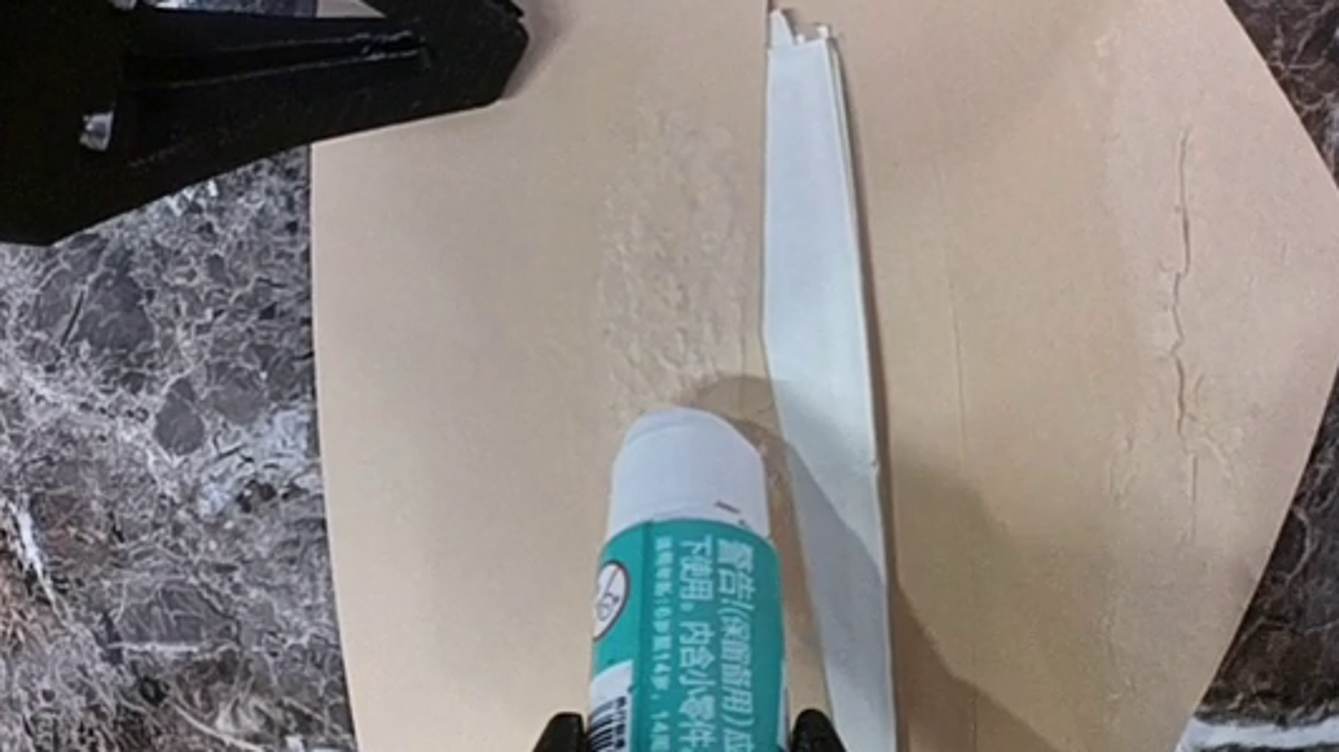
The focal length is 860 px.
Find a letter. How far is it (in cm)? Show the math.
Position in the image: (814, 285)
Edge pixels: (780, 424), (875, 416)
Size in pixels = sqrt((875 - 780)**2 + (424 - 416)**2) = 95 px
Physical size ~ 1.4 cm
Distance from the camera = focal length * physical size / size in pixels = 860 * 1.4 / 95 = 12.7 cm
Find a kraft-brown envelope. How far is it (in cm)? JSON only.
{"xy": [494, 360], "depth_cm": 13.6}
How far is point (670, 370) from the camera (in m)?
0.127
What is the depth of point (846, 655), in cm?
11.7
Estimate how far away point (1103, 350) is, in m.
0.110
